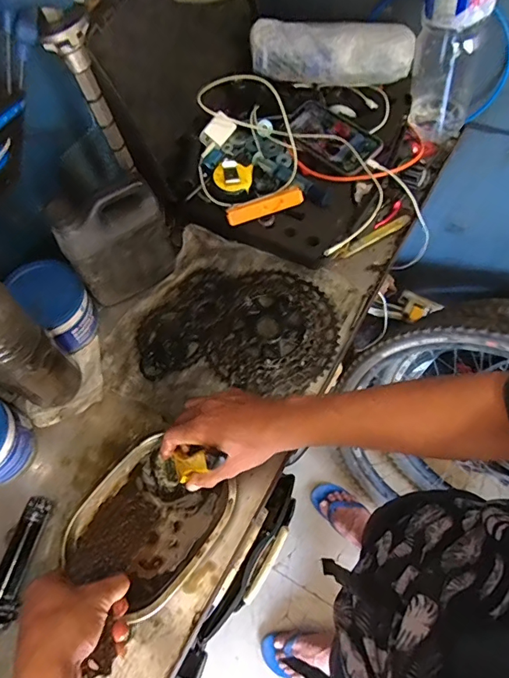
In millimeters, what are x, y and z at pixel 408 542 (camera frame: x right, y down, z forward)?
(174, 231, 512)

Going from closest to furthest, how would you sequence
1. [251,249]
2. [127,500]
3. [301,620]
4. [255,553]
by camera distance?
[127,500], [251,249], [255,553], [301,620]

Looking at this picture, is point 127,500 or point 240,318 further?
point 240,318

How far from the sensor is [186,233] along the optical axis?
0.701 meters

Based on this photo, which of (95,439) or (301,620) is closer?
(95,439)

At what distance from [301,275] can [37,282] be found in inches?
14.54

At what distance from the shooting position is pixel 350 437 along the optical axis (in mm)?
441

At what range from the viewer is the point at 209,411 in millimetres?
473

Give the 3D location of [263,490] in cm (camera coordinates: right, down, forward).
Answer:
(1.1, 19.0, 56.6)

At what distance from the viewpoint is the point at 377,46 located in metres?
0.671

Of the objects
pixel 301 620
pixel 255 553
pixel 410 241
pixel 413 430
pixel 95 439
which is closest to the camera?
pixel 413 430

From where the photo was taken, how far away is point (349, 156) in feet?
2.185

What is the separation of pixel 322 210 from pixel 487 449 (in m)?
0.389

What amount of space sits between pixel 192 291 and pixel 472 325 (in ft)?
2.058

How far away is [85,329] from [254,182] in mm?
327

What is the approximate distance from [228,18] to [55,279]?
47.1cm

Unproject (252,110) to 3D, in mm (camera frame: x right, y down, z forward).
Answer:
(-3, -371, 734)

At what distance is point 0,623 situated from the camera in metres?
0.488

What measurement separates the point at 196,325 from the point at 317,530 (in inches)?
35.94

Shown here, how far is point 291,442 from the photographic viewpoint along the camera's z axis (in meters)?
0.455

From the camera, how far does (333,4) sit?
2.360ft

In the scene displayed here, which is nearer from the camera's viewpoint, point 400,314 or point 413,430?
point 413,430

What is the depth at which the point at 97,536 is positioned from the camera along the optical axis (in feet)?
1.613
